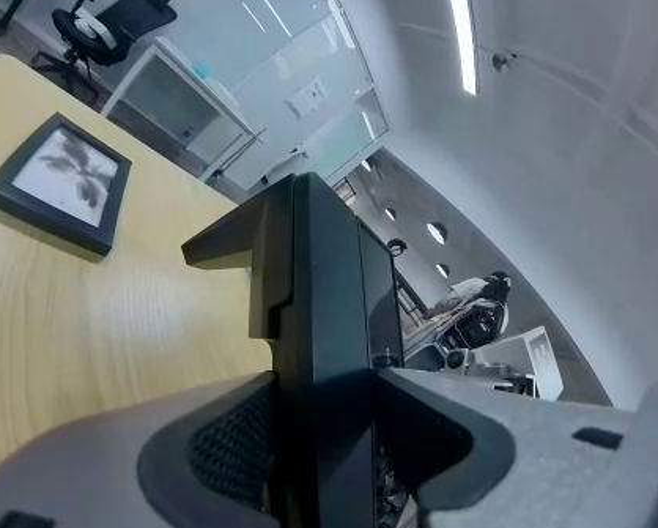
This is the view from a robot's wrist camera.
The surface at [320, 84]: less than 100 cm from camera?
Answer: Nope
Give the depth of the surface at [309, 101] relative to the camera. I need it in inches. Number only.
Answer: 101.9
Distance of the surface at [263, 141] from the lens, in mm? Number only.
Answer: 2708
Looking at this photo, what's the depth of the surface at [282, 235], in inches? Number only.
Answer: 4.1
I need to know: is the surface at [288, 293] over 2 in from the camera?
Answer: Yep
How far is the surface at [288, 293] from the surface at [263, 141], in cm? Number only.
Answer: 314.3
